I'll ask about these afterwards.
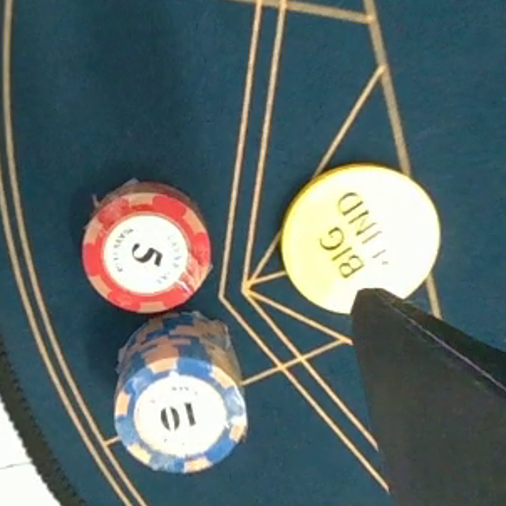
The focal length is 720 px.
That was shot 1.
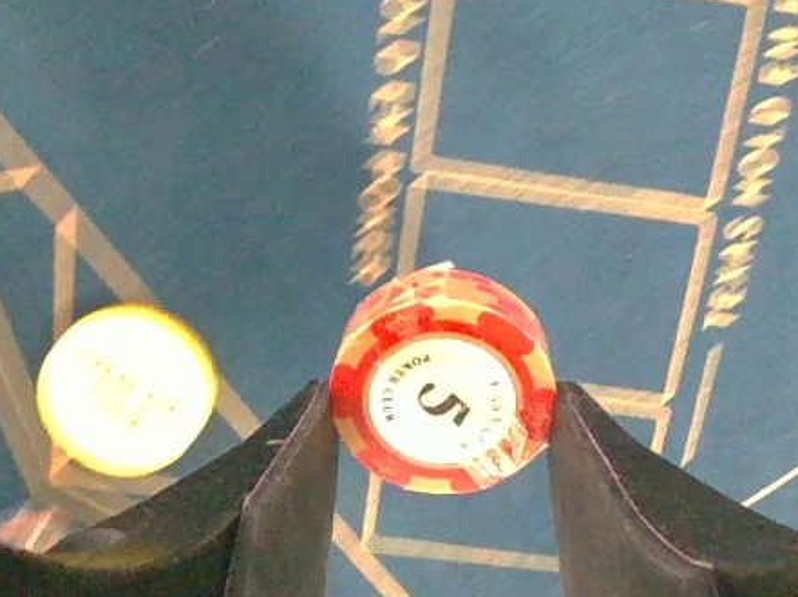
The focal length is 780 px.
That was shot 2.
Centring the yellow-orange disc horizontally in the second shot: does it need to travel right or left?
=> Right.
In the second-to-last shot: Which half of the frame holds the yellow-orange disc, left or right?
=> Right.
